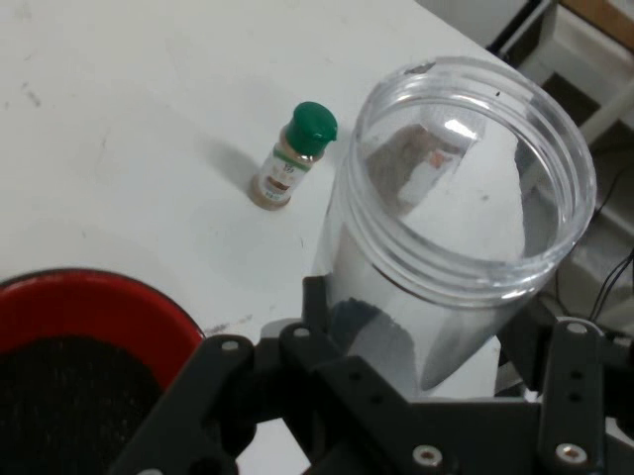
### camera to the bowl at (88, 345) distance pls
36.5 cm

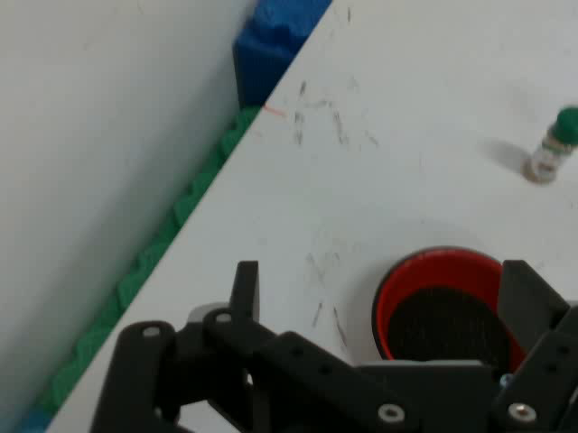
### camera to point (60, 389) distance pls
84.7 cm

